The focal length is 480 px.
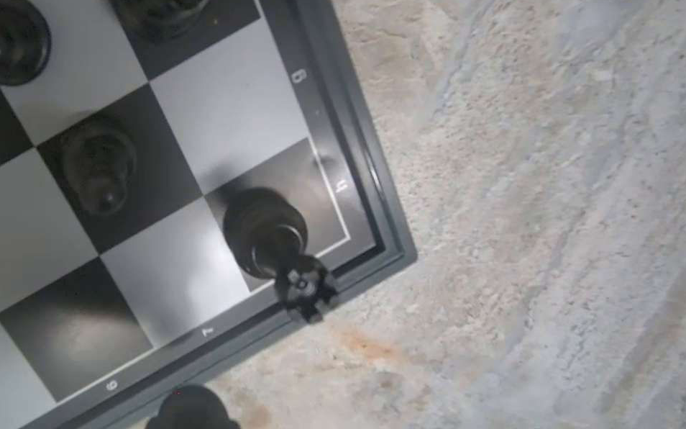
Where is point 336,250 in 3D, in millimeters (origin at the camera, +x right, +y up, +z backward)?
(-3, -9, -128)

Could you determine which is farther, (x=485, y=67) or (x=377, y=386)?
(x=377, y=386)

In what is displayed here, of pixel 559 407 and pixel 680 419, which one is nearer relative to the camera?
pixel 559 407

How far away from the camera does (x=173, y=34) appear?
0.09 m

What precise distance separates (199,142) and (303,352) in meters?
0.08

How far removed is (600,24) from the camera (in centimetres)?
16.6

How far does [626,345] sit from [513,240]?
0.228 ft

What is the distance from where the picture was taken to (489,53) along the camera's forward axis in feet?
0.50

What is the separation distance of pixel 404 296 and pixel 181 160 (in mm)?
94

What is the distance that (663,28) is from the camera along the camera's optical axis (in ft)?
0.58

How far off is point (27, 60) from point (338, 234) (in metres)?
0.08

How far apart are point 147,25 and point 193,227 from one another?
0.145 feet

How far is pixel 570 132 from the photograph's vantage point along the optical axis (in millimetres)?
176

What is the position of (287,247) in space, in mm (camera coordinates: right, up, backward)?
(-13, -7, -112)

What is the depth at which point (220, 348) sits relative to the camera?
121 mm

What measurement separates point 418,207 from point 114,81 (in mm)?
101

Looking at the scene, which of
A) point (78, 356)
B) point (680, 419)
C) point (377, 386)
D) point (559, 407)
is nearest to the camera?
point (78, 356)

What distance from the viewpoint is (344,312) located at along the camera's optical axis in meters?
0.16

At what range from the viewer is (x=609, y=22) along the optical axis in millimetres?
167

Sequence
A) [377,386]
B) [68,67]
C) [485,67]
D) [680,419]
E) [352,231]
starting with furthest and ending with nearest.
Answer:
[680,419] → [377,386] → [485,67] → [352,231] → [68,67]

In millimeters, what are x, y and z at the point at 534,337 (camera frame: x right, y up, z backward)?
(61, -38, -201)

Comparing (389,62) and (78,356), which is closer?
(78,356)

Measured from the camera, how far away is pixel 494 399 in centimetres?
20.5
